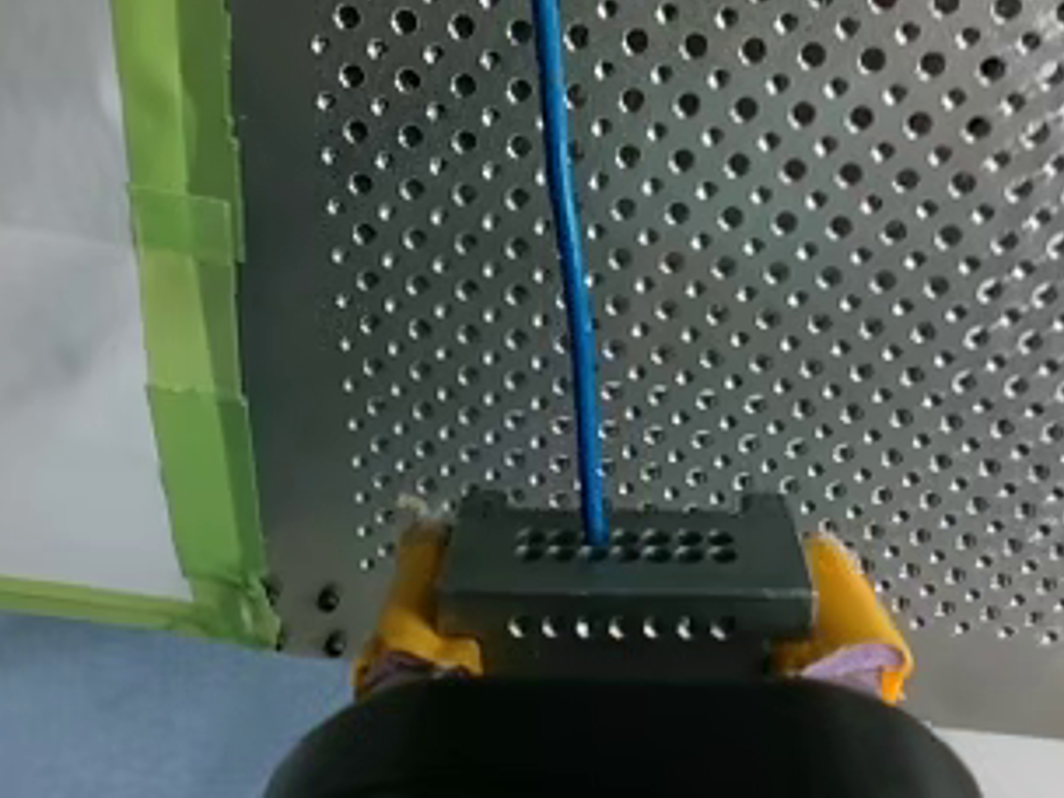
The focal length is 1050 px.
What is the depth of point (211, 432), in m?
0.47
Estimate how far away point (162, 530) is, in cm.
50.4
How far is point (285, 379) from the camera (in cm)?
44.9
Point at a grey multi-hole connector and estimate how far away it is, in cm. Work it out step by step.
Location: (666, 603)
Edges: (439, 581), (810, 586)
Span in pixels = √((810 - 439)² + (586 - 581)²) = 371 px
Actual span ≈ 4.4 cm
Distance from the camera = focal length × actual span / span in pixels = 1050 × 4.4 / 371 = 12.5 cm
